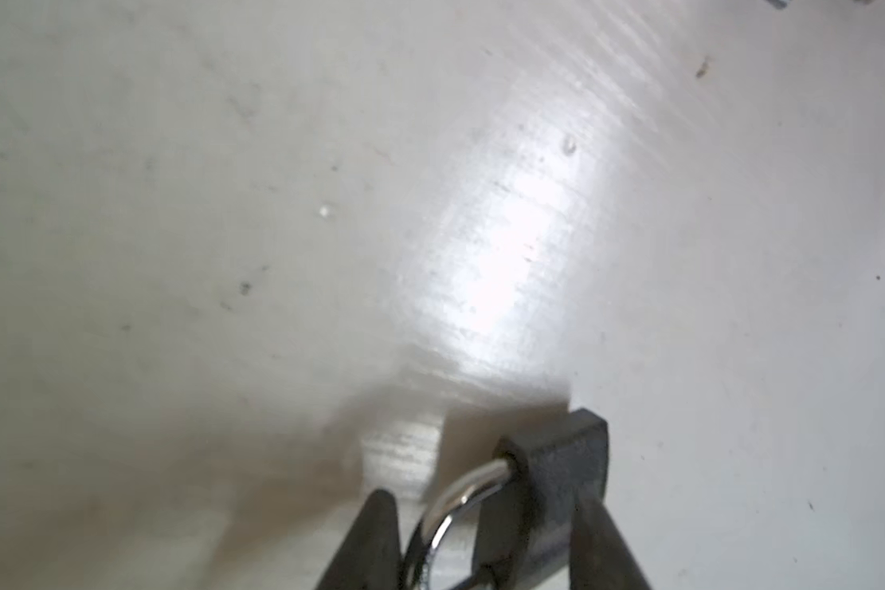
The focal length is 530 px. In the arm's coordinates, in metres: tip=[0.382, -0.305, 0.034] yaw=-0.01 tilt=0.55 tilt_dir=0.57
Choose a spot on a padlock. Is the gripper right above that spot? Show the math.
Padlock: at (547, 470)
Going straight down, the gripper lands at: (462, 498)
Error right in the picture ≈ 0.016 m
Error up in the picture ≈ 0.003 m
Picture right, in the arm's axes = (cos(yaw), sin(yaw)) = (cos(-0.01), sin(-0.01)) = (1.000, -0.010)
Picture up, in the arm's axes = (-sin(yaw), cos(yaw)) = (0.010, 1.000)
Move = error right × picture right + error up × picture up = 0.016 × (1.000, -0.010) + 0.003 × (0.010, 1.000) = (0.016, 0.003) m
Goal = tip + move = (0.382, -0.305) + (0.016, 0.003) = (0.398, -0.302) m
Distance to move = √(0.016² + 0.003²) = 0.016 m
Lined up (within 0.02 m)? 0.016 < 0.02, so yes
